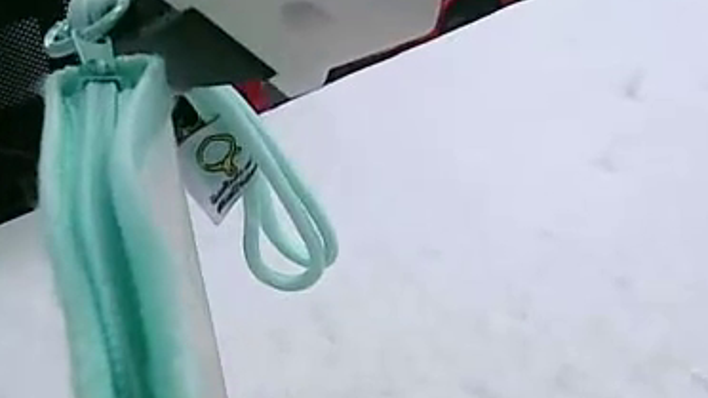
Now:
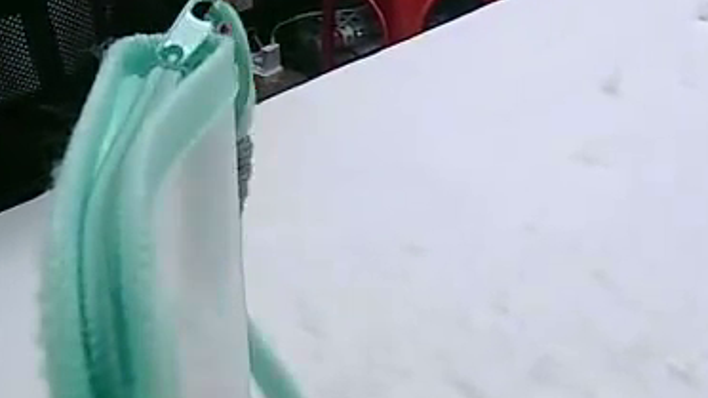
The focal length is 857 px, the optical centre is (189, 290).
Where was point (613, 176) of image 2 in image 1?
[634, 180]
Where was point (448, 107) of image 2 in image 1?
[465, 111]
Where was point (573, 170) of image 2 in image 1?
[593, 174]
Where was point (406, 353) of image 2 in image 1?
[423, 359]
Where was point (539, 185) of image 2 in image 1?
[558, 190]
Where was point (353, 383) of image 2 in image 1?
[369, 390]
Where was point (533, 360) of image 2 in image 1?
[553, 367]
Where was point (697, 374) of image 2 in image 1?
out of view
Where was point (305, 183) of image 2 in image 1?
[321, 187]
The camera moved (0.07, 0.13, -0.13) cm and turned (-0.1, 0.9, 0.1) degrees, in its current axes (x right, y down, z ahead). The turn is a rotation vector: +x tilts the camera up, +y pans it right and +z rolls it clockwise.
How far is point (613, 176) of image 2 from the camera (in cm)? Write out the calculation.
In image 1: (634, 180)
Lens distortion: small
With the camera's turn undone = (634, 180) rotated by (0.1, -0.9, -0.1) degrees = (617, 179)
Parallax in x = 617 - 613 = 4 px, too small to triangulate
Depth ≈ 45.6 cm
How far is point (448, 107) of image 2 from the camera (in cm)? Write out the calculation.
In image 1: (465, 111)
Lens distortion: small
With the camera's turn undone = (465, 111) rotated by (0.1, -0.9, -0.1) degrees = (450, 110)
Parallax in y = 110 - 107 = 3 px, too small to triangulate
Depth ≈ 54.2 cm
